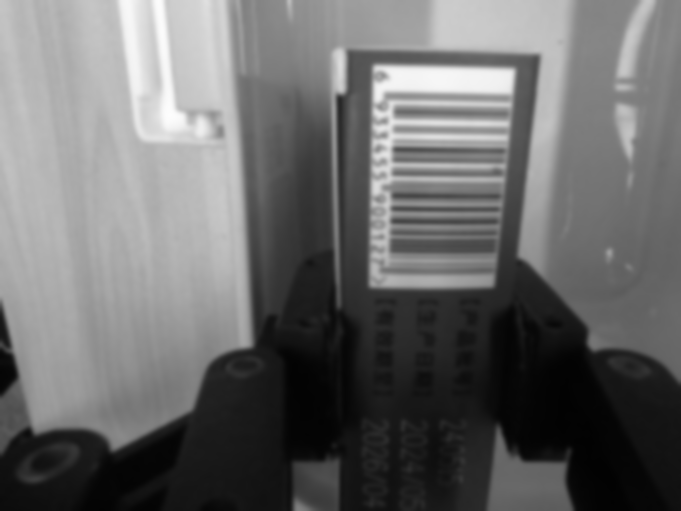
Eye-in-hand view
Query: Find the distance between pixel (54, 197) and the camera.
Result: about 23.0 cm
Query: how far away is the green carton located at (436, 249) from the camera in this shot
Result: about 7.6 cm
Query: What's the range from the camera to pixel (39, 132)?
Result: about 22.1 cm
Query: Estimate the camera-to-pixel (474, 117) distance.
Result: about 7.0 cm
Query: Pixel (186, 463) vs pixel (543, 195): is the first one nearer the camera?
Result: yes
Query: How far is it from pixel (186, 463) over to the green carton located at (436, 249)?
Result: about 4.6 cm
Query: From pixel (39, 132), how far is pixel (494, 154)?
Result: about 21.9 cm
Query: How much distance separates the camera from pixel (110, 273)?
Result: about 23.9 cm
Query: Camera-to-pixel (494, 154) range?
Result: about 7.2 cm
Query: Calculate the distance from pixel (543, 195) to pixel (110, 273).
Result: about 20.4 cm
